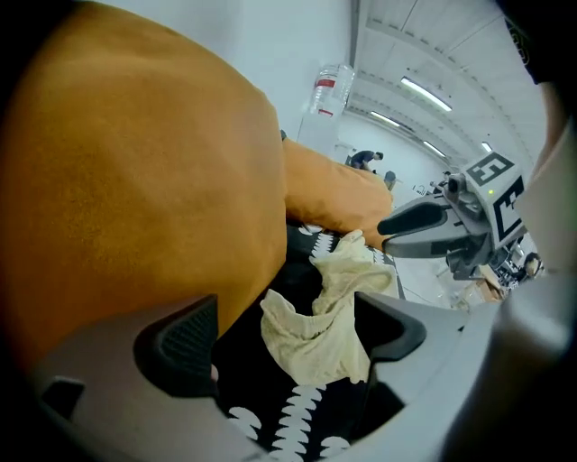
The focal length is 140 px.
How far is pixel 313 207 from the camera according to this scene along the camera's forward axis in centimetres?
39.9

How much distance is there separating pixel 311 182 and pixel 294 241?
19.2 cm

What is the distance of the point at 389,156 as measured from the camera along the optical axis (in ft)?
10.931

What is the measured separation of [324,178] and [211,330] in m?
0.455

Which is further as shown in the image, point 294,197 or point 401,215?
point 294,197

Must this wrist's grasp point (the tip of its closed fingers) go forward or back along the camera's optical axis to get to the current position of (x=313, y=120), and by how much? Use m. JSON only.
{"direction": "forward", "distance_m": 0.709}

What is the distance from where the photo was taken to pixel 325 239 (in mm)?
386

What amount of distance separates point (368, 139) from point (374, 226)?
461.6cm

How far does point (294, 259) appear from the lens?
310 mm

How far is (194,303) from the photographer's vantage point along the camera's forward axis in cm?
7.6

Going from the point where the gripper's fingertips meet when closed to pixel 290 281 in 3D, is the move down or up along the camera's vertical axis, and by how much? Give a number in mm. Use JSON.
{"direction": "down", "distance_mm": 50}

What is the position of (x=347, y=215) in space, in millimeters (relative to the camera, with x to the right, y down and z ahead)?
(190, -46, 404)

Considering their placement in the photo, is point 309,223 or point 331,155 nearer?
point 309,223

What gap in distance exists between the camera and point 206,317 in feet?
0.258

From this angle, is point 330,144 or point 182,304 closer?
point 182,304

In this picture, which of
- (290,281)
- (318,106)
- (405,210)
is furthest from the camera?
(318,106)

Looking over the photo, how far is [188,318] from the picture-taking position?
6.1 cm

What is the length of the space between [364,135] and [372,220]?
4612mm

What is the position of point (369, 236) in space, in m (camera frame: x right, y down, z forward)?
(0.271, 0.023, 0.408)

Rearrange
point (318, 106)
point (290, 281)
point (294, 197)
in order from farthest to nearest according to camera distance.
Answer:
point (318, 106) → point (294, 197) → point (290, 281)

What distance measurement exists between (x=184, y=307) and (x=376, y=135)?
515.7 centimetres

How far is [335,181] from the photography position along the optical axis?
42.6cm

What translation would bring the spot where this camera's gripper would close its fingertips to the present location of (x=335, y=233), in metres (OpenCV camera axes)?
(0.148, -0.043, 0.311)

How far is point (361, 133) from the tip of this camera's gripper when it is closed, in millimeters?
4980

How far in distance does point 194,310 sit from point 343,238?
1.244 ft

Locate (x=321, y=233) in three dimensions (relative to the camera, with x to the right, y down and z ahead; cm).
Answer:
(10.5, 1.0, 41.0)

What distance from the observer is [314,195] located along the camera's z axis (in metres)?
0.395
